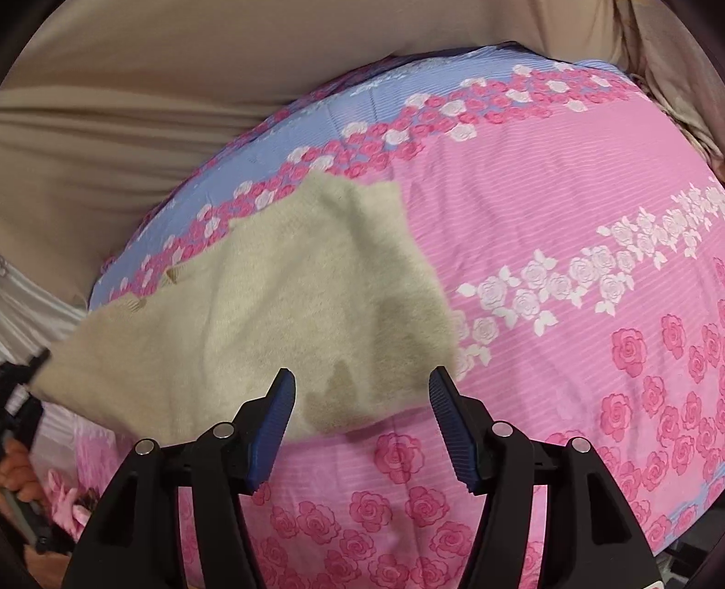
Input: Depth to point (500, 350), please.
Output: 19.1 centimeters
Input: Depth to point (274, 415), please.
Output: 8.7 centimeters
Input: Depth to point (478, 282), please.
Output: 21.7 centimeters
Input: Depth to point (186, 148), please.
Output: 48.2 centimeters
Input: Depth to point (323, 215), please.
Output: 27.5 centimeters
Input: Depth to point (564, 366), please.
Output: 16.8 centimeters
